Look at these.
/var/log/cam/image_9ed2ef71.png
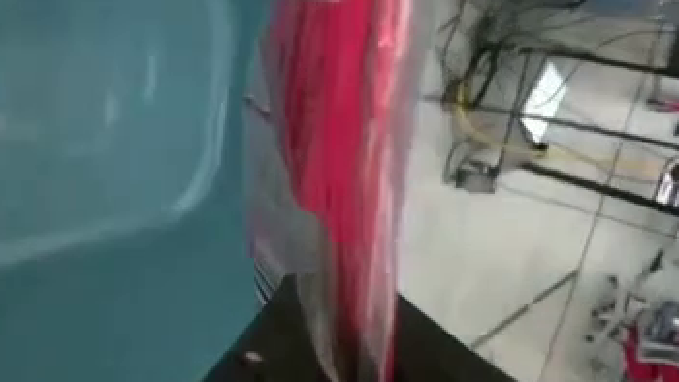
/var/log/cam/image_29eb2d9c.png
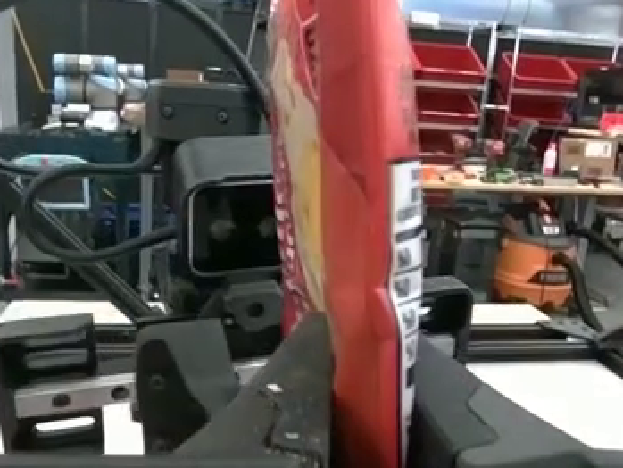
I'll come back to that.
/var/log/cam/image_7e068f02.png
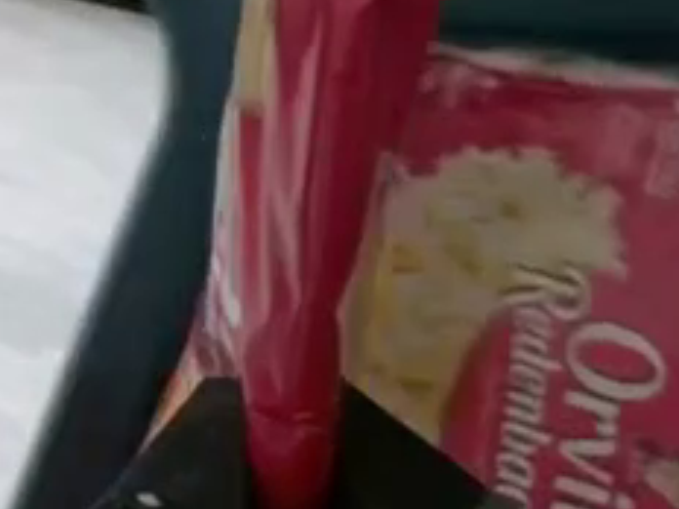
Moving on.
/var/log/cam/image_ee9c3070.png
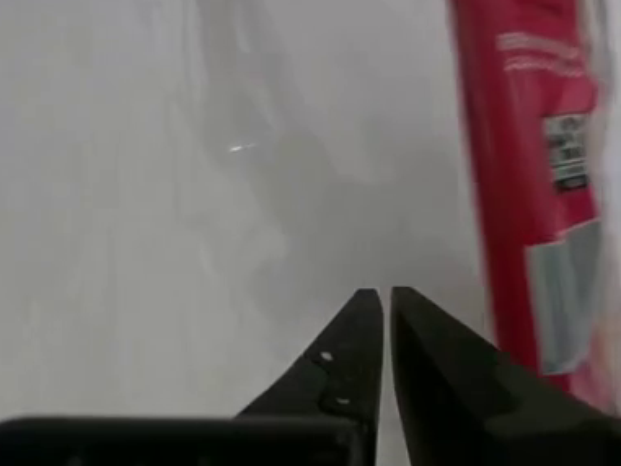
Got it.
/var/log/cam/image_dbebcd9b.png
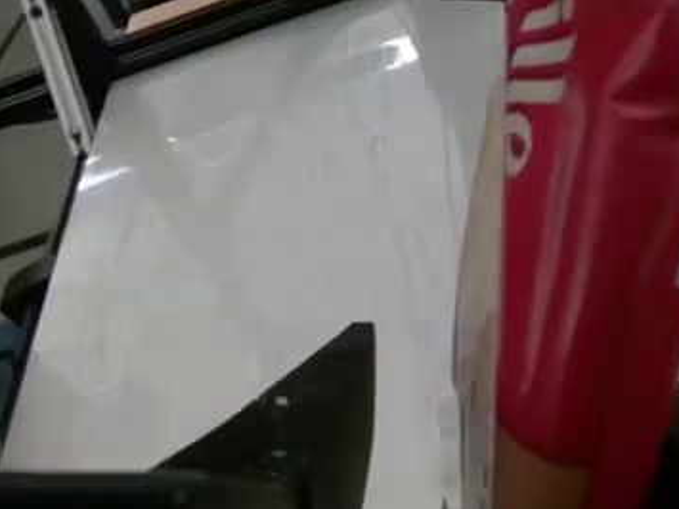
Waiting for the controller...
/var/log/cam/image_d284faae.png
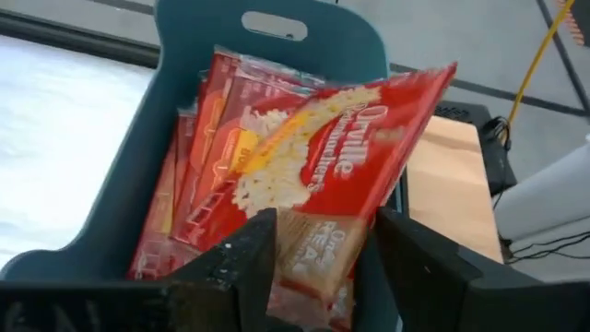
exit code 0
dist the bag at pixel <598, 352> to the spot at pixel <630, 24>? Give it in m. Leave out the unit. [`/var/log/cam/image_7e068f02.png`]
0.07

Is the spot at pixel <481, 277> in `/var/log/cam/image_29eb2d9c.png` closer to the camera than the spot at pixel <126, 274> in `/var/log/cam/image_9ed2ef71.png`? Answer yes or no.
No.

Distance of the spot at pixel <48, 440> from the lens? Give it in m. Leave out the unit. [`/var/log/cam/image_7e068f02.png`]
0.19

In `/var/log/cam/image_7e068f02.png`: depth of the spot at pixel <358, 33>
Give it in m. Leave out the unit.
0.08

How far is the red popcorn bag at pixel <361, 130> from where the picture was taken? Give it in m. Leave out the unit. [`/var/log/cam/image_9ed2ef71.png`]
0.08

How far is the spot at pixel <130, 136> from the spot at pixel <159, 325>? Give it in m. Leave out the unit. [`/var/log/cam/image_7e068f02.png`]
0.09

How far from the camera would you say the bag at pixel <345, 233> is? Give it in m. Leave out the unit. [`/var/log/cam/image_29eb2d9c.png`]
0.07

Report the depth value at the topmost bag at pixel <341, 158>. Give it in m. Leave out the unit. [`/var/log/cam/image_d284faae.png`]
0.13

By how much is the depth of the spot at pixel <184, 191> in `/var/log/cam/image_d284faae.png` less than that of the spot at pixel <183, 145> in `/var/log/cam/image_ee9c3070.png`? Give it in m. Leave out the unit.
0.05

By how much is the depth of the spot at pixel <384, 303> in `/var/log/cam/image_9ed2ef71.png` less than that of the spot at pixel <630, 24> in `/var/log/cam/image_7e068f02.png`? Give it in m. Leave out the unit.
0.13

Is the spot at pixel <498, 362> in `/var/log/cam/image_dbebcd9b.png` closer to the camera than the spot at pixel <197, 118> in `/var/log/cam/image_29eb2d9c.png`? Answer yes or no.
Yes.

